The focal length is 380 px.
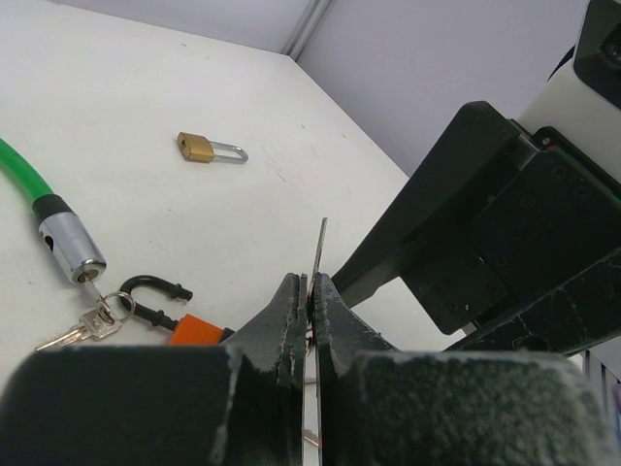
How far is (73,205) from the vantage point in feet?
0.838

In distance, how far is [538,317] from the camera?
0.125 meters

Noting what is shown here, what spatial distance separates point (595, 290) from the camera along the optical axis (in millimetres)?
116

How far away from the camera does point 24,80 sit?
305mm

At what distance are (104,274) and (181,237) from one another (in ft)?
0.215

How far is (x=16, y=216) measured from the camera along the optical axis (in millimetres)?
229

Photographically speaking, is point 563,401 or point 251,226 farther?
point 251,226

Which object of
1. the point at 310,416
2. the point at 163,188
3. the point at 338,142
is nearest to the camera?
the point at 310,416

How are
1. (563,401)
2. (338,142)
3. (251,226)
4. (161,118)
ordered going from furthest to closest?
(338,142) → (161,118) → (251,226) → (563,401)

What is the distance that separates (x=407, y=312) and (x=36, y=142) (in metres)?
0.347

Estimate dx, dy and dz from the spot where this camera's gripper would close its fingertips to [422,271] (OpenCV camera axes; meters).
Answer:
(0.056, -0.001, 0.041)

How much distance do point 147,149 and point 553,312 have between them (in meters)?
0.321

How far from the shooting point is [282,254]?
0.338 metres

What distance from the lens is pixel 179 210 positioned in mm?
305

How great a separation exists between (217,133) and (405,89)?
38.2 cm

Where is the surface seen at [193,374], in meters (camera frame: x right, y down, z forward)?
(-0.010, 0.012, 0.032)

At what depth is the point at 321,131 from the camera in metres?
0.562

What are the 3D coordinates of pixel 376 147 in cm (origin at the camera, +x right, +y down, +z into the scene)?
(11.2, -15.2, 64.5)

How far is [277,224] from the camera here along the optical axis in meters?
0.362

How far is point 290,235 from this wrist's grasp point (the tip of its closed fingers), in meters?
0.215

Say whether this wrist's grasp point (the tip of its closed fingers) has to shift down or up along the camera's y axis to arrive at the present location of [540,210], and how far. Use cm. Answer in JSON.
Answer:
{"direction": "up", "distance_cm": 2.8}

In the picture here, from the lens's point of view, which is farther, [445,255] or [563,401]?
[445,255]

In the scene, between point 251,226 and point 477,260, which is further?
point 251,226

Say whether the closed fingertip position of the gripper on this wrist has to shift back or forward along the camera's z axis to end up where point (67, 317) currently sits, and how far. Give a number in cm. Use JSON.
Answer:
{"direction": "forward", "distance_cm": 5.8}

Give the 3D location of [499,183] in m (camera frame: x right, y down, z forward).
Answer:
(0.073, -0.021, 0.147)

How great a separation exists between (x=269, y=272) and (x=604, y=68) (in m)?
0.247

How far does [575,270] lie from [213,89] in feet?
1.450
